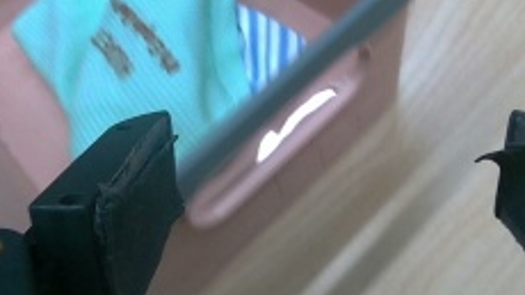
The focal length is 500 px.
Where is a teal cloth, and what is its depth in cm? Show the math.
Pixel: (126, 30)
Endpoints: (55, 93), (236, 4)
Apparent size = √((236 - 55)² + (93 - 4)²) = 202 px
Physical size ≈ 10.4 cm
Distance from the camera = focal length × physical size / apparent size = 500 × 10.4 / 202 = 25.7 cm
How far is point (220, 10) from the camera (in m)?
0.254
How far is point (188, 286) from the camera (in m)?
0.203
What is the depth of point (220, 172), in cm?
15.4
